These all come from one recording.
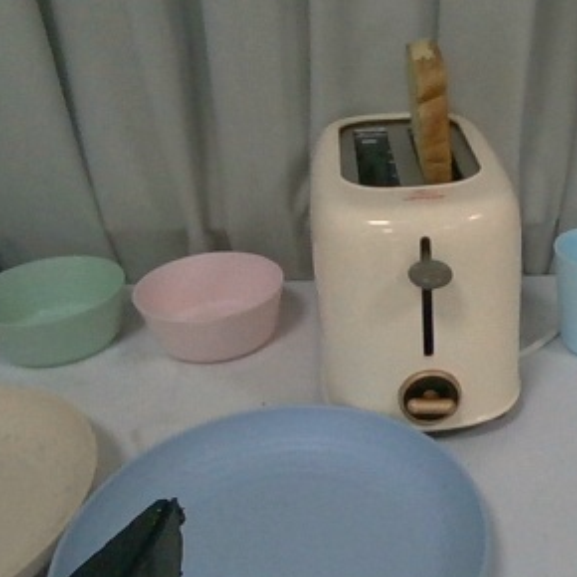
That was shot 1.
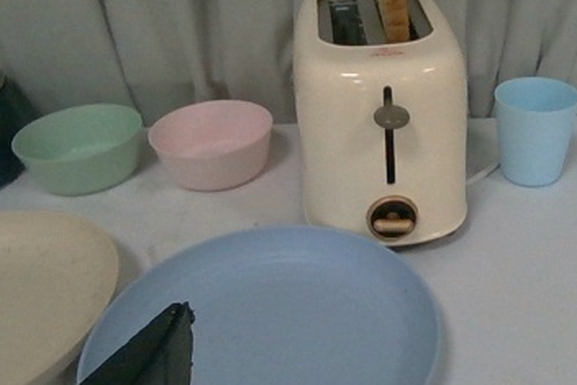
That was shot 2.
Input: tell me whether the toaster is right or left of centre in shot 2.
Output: right
